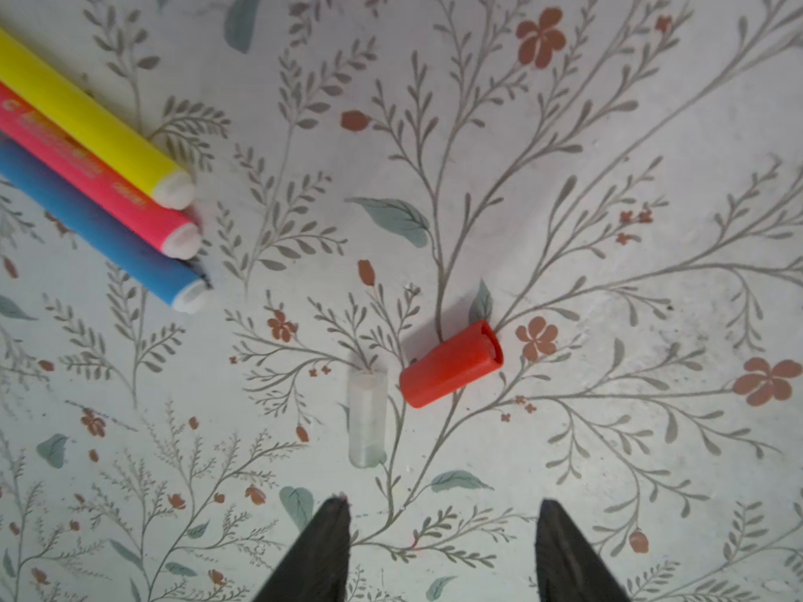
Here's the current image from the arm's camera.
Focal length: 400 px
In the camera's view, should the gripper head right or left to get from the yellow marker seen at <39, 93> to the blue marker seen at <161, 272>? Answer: right
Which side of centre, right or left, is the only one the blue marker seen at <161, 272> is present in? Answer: left
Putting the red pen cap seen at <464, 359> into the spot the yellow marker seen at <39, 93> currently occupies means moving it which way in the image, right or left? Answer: left
